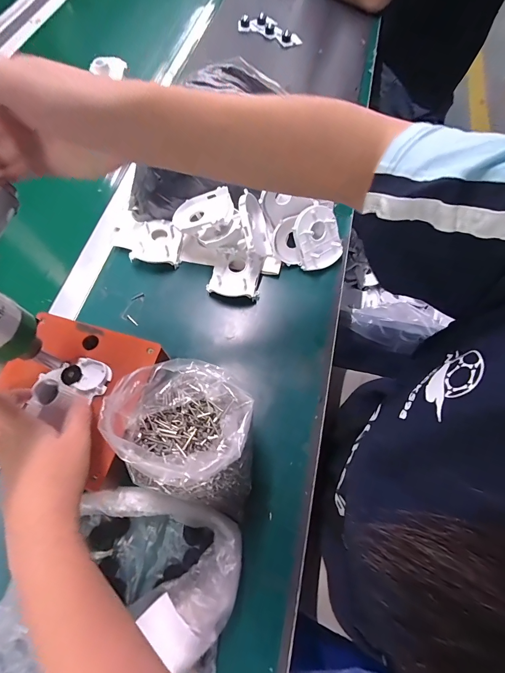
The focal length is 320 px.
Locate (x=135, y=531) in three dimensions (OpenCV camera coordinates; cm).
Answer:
(-12.3, 20.4, 33.6)

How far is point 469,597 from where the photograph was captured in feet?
0.57

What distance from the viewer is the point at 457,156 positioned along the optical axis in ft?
0.73

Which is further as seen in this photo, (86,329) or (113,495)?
(86,329)

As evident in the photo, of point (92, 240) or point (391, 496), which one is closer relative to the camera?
point (391, 496)

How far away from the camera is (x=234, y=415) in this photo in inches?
11.21

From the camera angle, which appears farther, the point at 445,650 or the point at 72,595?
the point at 72,595

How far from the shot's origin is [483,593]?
0.17m

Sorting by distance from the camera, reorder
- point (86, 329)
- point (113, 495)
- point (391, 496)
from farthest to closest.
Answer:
point (86, 329) > point (113, 495) > point (391, 496)

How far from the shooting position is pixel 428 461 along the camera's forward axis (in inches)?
8.54

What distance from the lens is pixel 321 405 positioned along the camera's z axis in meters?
0.39

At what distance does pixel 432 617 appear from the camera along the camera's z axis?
177 mm

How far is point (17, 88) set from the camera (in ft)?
0.58

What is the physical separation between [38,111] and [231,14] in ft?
3.28

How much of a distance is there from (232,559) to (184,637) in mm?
67

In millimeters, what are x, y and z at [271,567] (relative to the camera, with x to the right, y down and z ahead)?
(19, 231, 320)

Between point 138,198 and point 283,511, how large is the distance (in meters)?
0.45

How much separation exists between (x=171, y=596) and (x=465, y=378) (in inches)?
11.91

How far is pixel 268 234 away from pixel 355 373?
308 millimetres

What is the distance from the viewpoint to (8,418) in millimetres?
254

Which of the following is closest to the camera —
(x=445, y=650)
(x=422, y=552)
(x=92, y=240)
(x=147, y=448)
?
(x=445, y=650)

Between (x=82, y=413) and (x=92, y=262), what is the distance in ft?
0.90

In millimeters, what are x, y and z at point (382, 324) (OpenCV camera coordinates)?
(244, -23, 602)
